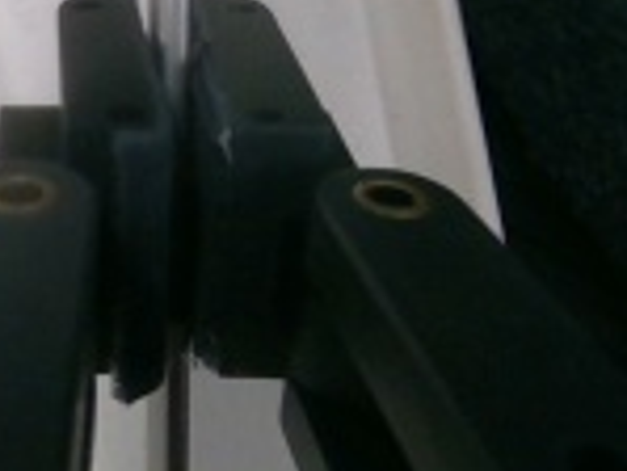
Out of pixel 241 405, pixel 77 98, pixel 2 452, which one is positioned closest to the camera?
pixel 2 452

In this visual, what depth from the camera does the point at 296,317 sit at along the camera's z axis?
0.303 ft

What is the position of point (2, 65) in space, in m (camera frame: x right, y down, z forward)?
(-0.048, -0.026, 0.135)

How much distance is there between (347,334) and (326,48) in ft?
0.27

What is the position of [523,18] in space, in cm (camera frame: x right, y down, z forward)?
(3.8, -4.0, 17.9)

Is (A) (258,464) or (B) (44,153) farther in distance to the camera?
(A) (258,464)

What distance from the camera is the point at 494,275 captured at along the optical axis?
7.6cm

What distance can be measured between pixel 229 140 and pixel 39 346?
0.102 feet

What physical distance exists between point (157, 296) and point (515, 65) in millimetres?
109

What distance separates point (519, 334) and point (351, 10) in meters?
0.09

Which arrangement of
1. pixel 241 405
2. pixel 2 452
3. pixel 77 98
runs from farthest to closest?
1. pixel 241 405
2. pixel 77 98
3. pixel 2 452

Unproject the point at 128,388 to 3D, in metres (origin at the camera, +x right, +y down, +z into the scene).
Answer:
(-0.019, 0.016, 0.095)

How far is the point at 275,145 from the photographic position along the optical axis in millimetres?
86

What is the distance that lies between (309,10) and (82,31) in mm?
55

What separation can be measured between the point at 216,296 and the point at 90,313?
0.073 feet

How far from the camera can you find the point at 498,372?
0.218 ft

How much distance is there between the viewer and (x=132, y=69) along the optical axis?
96 mm

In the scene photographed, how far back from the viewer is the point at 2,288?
66mm

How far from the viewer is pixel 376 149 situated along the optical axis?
0.500 feet

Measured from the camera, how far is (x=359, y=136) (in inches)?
5.96

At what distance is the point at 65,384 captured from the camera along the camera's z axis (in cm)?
5.9

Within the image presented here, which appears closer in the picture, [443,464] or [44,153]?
[443,464]
